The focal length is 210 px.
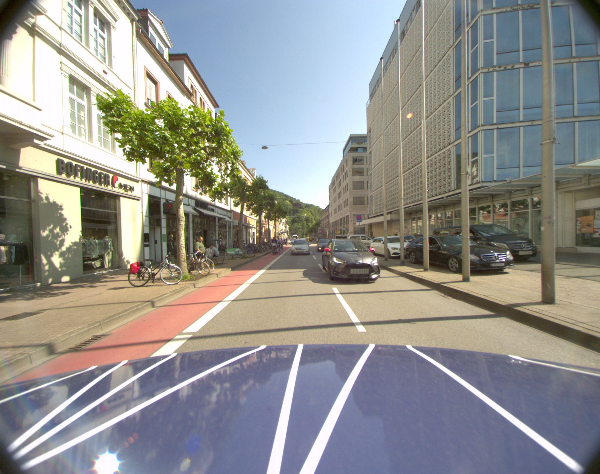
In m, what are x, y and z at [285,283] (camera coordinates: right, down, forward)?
(-0.57, 1.62, 7.81)

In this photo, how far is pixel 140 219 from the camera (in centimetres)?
1228

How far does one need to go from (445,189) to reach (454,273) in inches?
583

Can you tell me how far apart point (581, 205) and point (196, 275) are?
783 inches

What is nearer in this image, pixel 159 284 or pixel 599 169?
pixel 159 284

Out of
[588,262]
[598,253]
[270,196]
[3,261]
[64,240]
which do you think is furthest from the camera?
[270,196]

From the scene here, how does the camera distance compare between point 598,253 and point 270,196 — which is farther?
point 270,196

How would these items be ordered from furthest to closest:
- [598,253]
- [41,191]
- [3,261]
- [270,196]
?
[270,196]
[598,253]
[41,191]
[3,261]

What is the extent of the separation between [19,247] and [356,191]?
59479 millimetres

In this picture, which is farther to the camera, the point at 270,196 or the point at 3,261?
the point at 270,196

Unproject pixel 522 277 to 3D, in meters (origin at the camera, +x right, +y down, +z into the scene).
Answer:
(7.51, 1.30, 7.15)

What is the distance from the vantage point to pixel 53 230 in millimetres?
7879

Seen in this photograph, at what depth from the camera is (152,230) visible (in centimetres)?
1399

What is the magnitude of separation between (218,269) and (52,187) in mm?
6971

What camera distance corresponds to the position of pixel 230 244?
28.3m

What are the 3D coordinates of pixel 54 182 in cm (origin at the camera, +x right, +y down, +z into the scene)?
(-920, -211, 788)

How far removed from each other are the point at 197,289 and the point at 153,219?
28.5ft

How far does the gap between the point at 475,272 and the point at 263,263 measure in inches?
452

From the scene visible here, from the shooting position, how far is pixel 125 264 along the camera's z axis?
36.3 ft

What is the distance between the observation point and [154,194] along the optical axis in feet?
44.2

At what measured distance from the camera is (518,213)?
552 inches

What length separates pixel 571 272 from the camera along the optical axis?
7.48 m

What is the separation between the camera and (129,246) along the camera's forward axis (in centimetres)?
1134
